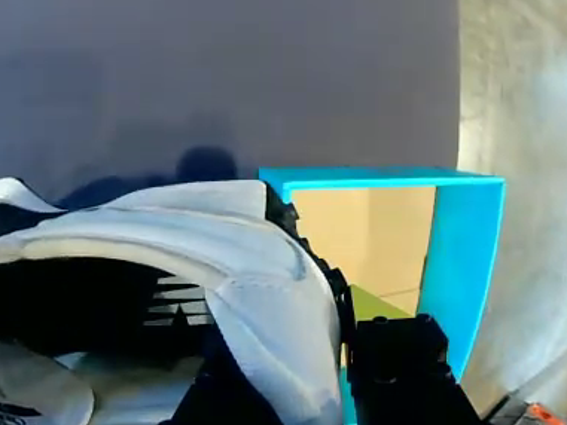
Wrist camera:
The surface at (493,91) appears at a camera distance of 54.0 in.
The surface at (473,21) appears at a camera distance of 48.8 in.
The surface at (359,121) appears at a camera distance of 16.5 in.
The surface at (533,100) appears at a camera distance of 57.8 in.
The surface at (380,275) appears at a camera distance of 19.1 in.
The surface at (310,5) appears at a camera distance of 14.2 in.
